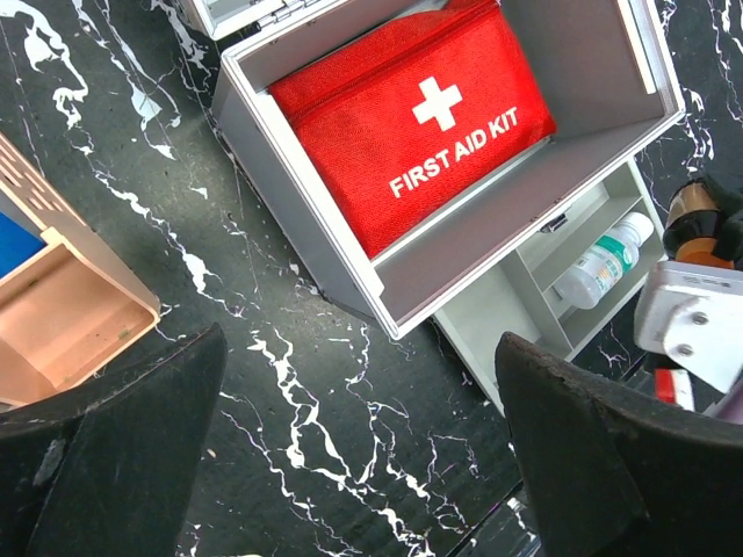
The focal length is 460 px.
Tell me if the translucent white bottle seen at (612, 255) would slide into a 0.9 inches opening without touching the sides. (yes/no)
no
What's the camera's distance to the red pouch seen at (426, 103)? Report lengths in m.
About 0.317 metres from the camera.
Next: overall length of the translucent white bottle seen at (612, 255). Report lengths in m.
About 0.107 metres, I think.
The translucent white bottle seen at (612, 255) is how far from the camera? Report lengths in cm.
Maybe 39.1 centimetres.
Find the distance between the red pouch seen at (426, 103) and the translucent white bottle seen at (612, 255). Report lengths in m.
roughly 0.213 metres
